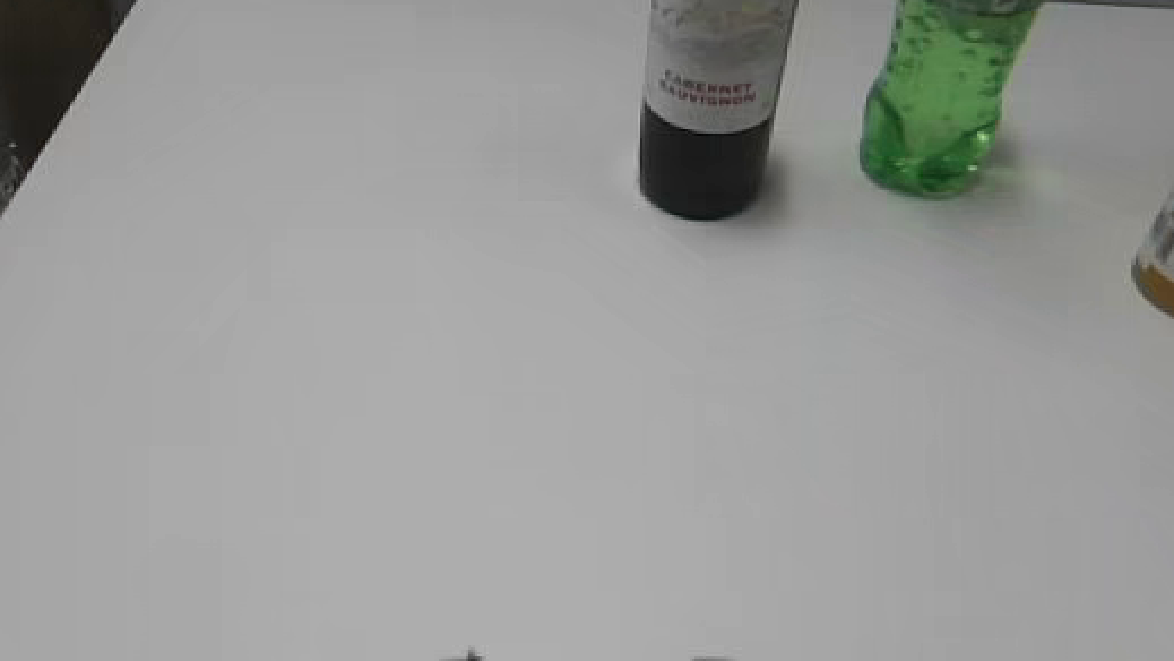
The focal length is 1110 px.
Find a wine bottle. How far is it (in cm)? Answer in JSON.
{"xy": [713, 64], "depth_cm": 46.7}
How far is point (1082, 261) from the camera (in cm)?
51.1
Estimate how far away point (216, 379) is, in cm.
46.8
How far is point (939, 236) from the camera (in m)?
0.523
